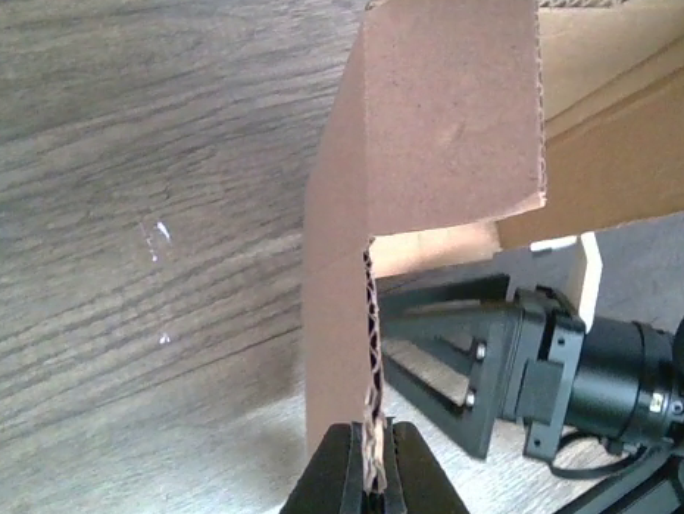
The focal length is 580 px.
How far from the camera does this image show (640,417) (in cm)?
25.4

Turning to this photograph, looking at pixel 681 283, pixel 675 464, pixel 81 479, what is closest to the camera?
pixel 81 479

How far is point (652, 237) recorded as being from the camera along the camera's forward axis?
43.9 centimetres

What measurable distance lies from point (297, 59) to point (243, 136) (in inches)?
2.70

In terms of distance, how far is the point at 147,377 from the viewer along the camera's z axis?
326 millimetres

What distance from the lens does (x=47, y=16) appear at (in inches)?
13.81

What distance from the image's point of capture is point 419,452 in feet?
0.256

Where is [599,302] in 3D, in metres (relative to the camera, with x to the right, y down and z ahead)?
(0.189, 0.033, 0.414)

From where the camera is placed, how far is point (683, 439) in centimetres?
25.1

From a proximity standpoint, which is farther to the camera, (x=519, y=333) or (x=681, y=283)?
(x=681, y=283)

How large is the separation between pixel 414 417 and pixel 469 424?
122 millimetres

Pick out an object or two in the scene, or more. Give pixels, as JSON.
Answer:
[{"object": "paper box", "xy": [452, 93]}]

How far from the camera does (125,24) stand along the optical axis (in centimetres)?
36.3

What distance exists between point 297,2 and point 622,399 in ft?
1.056

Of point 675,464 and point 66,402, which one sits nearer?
point 66,402

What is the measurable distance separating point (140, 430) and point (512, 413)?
0.200m

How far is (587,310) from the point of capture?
25.8 centimetres

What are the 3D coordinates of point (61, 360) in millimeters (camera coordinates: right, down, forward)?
(-151, 55, 317)
